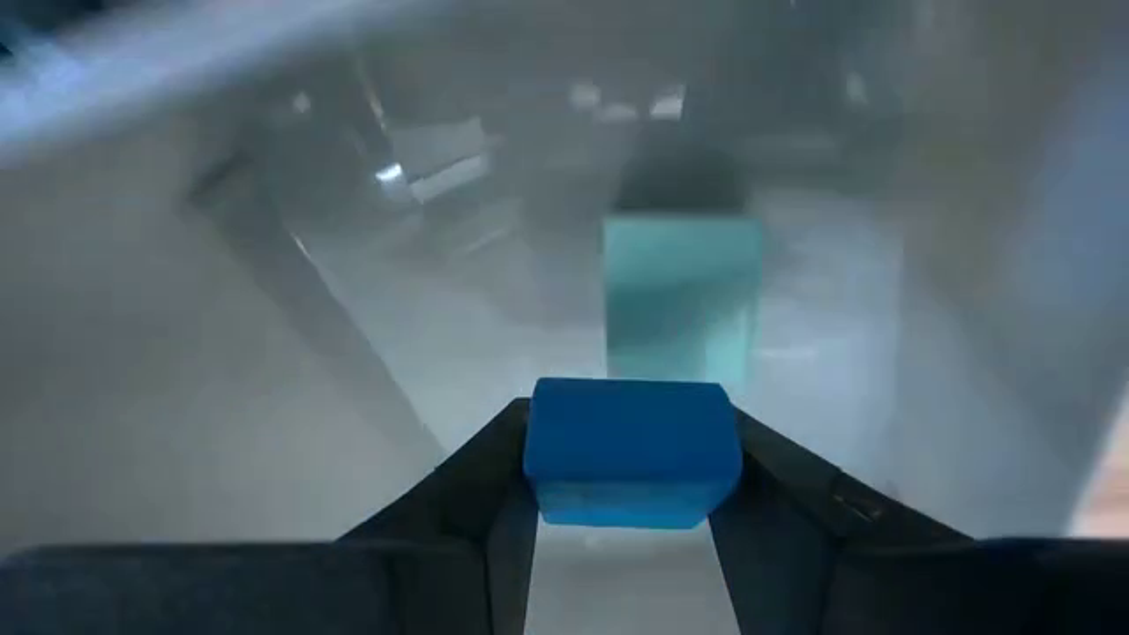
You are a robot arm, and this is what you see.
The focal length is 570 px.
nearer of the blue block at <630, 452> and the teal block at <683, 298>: blue block
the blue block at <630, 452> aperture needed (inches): 1.2
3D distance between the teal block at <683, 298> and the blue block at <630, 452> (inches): 1.6
